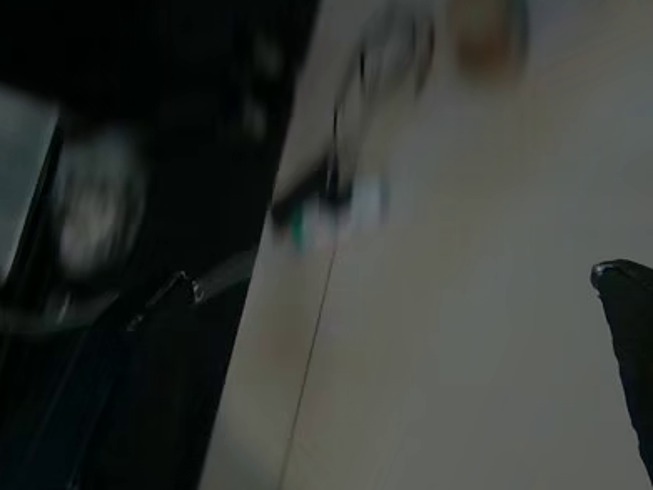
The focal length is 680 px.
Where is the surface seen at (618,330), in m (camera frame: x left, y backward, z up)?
(-0.045, -0.105, -0.013)

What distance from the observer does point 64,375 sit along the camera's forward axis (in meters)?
0.08

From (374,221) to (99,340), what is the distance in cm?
92.3

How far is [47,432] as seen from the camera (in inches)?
2.91

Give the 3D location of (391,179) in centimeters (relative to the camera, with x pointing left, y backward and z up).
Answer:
(-9.5, -99.2, 9.6)

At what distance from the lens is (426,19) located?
3.237 ft

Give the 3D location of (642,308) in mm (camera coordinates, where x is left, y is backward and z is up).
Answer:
(-46, -98, -9)

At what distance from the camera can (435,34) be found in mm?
963

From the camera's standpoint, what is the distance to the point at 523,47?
87.5cm

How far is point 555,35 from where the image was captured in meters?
0.84

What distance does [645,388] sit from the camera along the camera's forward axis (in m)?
0.10

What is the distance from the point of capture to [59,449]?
73 mm

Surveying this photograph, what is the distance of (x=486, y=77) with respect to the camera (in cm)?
90.5
